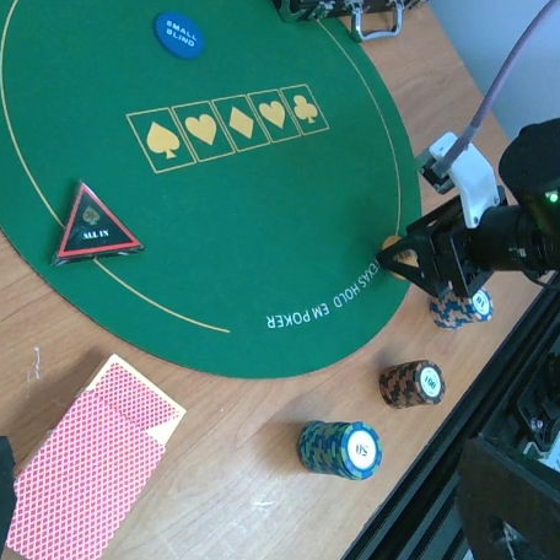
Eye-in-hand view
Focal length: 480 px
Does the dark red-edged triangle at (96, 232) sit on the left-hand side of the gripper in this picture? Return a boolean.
true
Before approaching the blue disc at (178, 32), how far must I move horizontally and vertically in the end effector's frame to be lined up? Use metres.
0.053 metres to the left and 0.107 metres up
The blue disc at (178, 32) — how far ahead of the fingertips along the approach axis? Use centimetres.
43.2 centimetres
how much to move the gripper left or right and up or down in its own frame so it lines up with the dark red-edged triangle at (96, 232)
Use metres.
0.099 metres to the left and 0.032 metres down
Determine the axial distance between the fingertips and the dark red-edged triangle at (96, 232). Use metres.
0.257 metres
